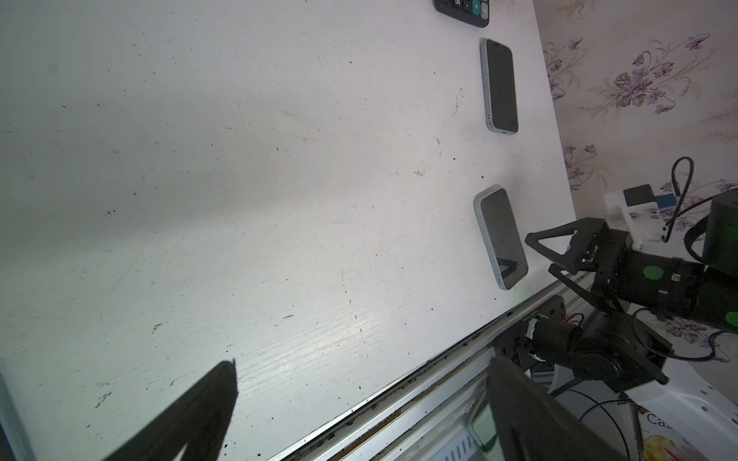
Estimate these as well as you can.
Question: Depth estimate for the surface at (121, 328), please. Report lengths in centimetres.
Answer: 20.9 centimetres

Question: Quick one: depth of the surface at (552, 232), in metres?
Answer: 0.350 metres

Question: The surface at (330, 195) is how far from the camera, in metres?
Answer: 0.300 metres

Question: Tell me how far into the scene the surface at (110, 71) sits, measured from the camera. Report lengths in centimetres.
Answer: 21.8 centimetres

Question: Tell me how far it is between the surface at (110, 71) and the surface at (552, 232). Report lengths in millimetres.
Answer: 504 millimetres

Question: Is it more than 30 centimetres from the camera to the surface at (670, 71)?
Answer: yes

